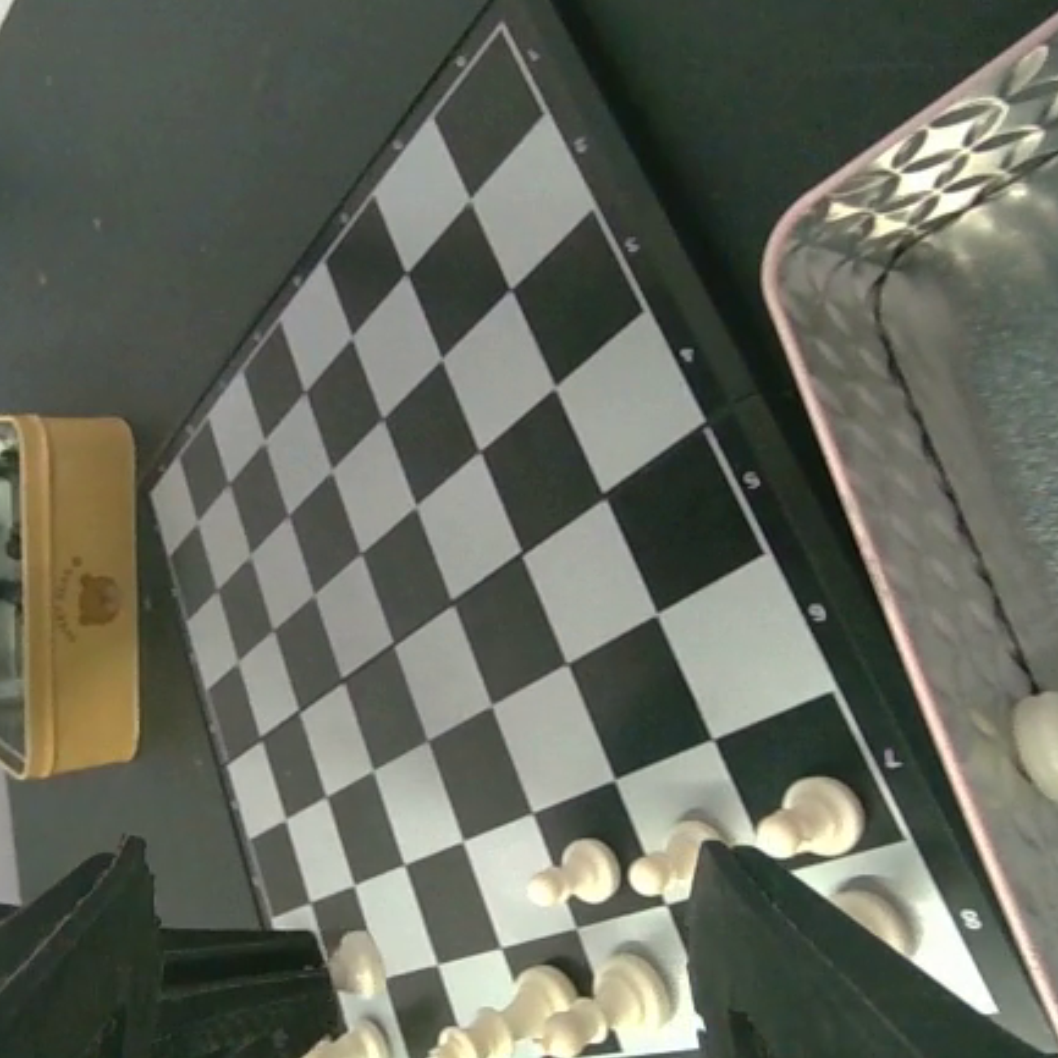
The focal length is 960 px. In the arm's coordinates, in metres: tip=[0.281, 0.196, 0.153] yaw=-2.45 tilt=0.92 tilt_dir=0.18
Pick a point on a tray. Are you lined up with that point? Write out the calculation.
Tray: pixel (978, 289)
Going straight down, the gripper lands at: (946, 715)
Error right in the image ≈ 0.001 m
Error up in the image ≈ 0.081 m
Image right, in the arm's axes = (cos(yaw), sin(yaw)) = (cos(-2.45), sin(-2.45)) = (-0.770, -0.638)
Image up, in the arm's axes = (-sin(yaw), cos(yaw)) = (0.638, -0.770)
Move = error right · image right + error up · image up = 0.001 · (-0.770, -0.638) + 0.081 · (0.638, -0.770) = (0.051, -0.063) m
Goal = tip + move = (0.281, 0.196) + (0.051, -0.063) = (0.332, 0.133) m
Length of the move = √(0.051² + (-0.063)²) = 0.081 m
Lined up (within 0.02 m)? 0.081 ≥ 0.02, so no
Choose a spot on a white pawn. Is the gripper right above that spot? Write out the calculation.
White pawn: pixel (822, 819)
Going straight down, the gripper lands at: (946, 715)
Error right in the image ≈ -0.018 m
Error up in the image ≈ -0.022 m
Image right, in the arm's axes = (cos(yaw), sin(yaw)) = (cos(-2.45), sin(-2.45)) = (-0.770, -0.638)
Image up, in the arm's axes = (-sin(yaw), cos(yaw)) = (0.638, -0.770)
Move = error right · image right + error up · image up = -0.018 · (-0.770, -0.638) + (-0.022) · (0.638, -0.770) = (0.000, 0.028) m
Goal = tip + move = (0.281, 0.196) + (0.000, 0.028) = (0.281, 0.224) m
Length of the move = √(0.000² + 0.028²) = 0.028 m
Lined up (within 0.02 m)? 0.028 ≥ 0.02, so no
